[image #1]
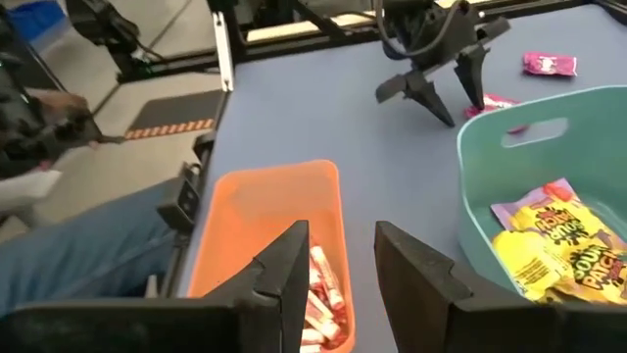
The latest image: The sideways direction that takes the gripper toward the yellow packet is right.
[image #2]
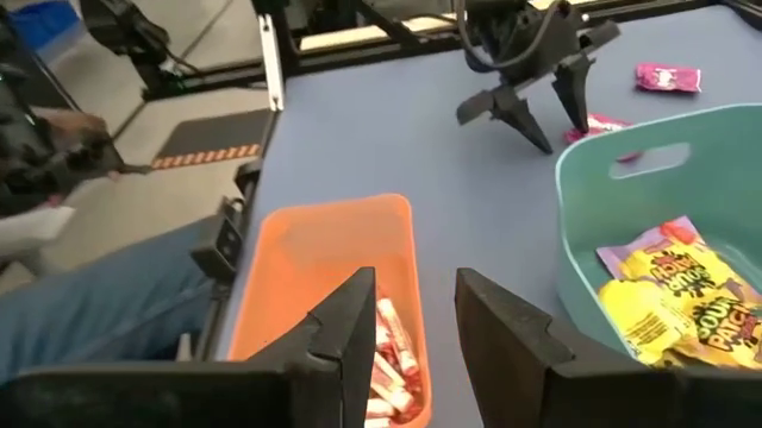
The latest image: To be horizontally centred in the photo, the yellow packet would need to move left.
